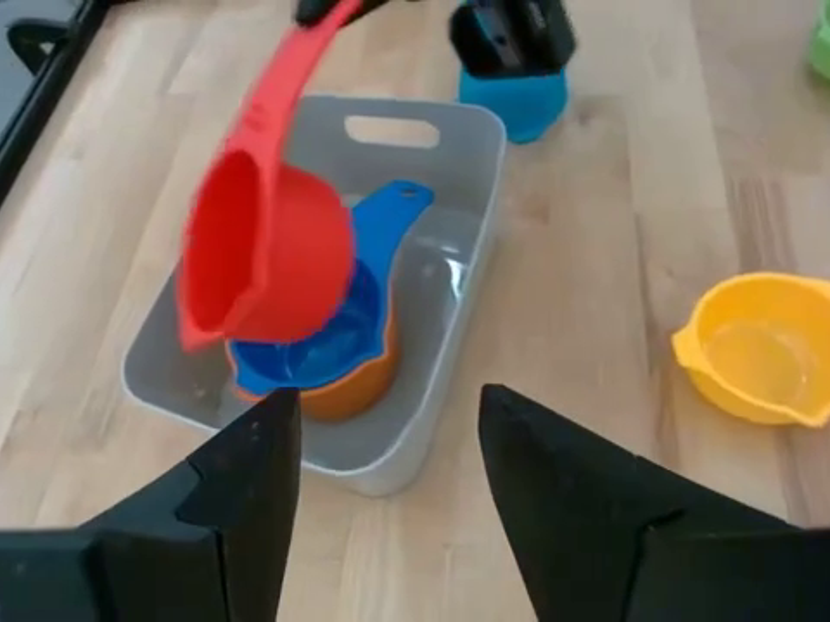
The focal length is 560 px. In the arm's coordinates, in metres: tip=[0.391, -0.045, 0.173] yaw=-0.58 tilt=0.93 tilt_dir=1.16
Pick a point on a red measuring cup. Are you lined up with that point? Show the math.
Red measuring cup: at (275, 251)
Where the gripper would land if lowered straight down: (450, 558)
Offset right in the picture ≈ -0.042 m
Offset up in the picture ≈ 0.077 m
Picture right, in the arm's axes = (cos(yaw), sin(yaw)) = (cos(-0.58), sin(-0.58)) = (0.836, -0.548)
Picture up, in the arm's axes = (-sin(yaw), cos(yaw)) = (0.548, 0.836)
Move = offset right * picture right + offset up * picture up = -0.042 * (0.836, -0.548) + 0.077 * (0.548, 0.836) = (0.007, 0.087) m
New position = tip + move = (0.391, -0.045) + (0.007, 0.087) = (0.398, 0.042) m
Length of the move = sqrt(0.007^2 + 0.087^2) = 0.087 m
Lined up (within 0.02 m)? 0.087 >= 0.02, so no
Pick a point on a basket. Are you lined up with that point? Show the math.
Basket: at (464, 147)
Where the gripper would land if lowered straight down: (450, 558)
Offset right in the picture ≈ 0.030 m
Offset up in the picture ≈ 0.187 m
Picture right, in the arm's axes = (cos(yaw), sin(yaw)) = (cos(-0.58), sin(-0.58)) = (0.836, -0.548)
Picture up, in the arm's axes = (-sin(yaw), cos(yaw)) = (0.548, 0.836)
Move = offset right * picture right + offset up * picture up = 0.030 * (0.836, -0.548) + 0.187 * (0.548, 0.836) = (0.128, 0.140) m
New position = tip + move = (0.391, -0.045) + (0.128, 0.140) = (0.519, 0.095) m
Length of the move = sqrt(0.128^2 + 0.140^2) = 0.190 m
Lined up (within 0.02 m)? 0.190 >= 0.02, so no
